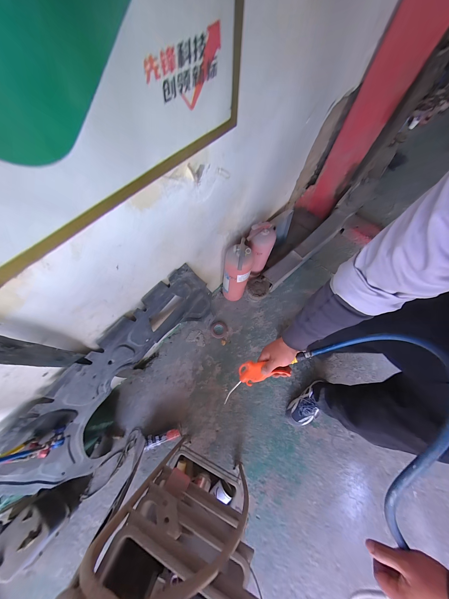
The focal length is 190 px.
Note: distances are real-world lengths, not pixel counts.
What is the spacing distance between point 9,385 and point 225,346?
0.81 meters

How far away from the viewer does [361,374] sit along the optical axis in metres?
1.03

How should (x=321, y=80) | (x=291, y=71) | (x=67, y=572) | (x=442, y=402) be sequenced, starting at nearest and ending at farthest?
1. (x=442, y=402)
2. (x=291, y=71)
3. (x=321, y=80)
4. (x=67, y=572)

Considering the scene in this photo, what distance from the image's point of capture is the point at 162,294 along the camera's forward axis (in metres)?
0.69

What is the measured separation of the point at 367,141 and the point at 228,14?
0.95 m

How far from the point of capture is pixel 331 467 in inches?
34.81

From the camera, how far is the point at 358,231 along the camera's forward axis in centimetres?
135.2

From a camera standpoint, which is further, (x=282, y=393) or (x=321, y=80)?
(x=282, y=393)

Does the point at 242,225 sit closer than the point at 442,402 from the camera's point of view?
No

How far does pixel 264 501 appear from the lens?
0.83 m

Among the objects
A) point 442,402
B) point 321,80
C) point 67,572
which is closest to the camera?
point 442,402

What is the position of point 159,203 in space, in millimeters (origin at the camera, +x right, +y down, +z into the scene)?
(-154, -226, 460)

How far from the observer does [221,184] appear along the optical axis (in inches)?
23.85

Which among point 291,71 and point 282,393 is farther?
point 282,393

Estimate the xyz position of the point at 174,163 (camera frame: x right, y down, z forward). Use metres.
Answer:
(-0.110, -0.295, 0.422)

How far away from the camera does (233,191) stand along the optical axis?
688 millimetres

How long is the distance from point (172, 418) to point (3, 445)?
574 millimetres

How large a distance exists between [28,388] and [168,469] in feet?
1.44

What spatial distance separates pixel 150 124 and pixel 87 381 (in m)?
0.71

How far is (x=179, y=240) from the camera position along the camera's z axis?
61.0 centimetres

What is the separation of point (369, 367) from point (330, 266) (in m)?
0.63

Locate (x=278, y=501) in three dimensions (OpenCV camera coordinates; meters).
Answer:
(0.231, 0.867, 0.835)

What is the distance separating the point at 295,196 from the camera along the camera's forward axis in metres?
1.24
